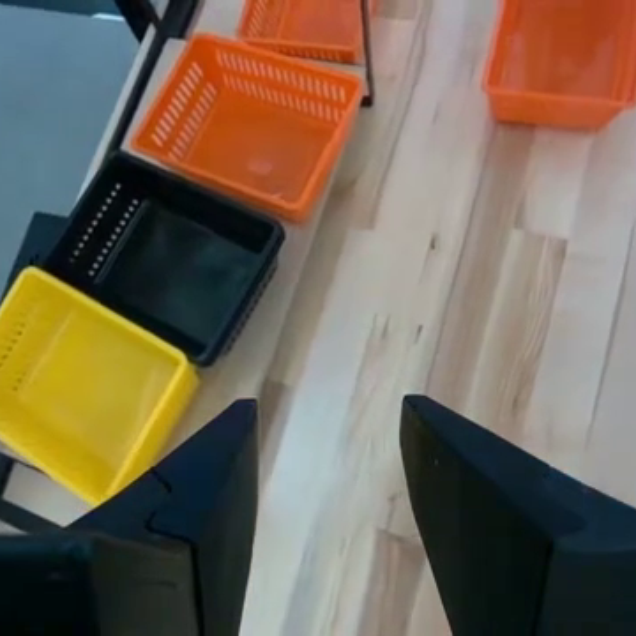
Relative to the end effector, the black basket located at x=166, y=249 falls on the left.
The lateral move that lines the hand up with the yellow basket located at x=71, y=386 is 172 mm left.
The lateral shift required before the jaws line up with the orange basket located at x=253, y=112 is 32 mm left.
The distance between the lens and the orange basket located at x=253, y=112 is 505 mm.
The scene depth at the black basket located at x=166, y=249 is 466 mm.
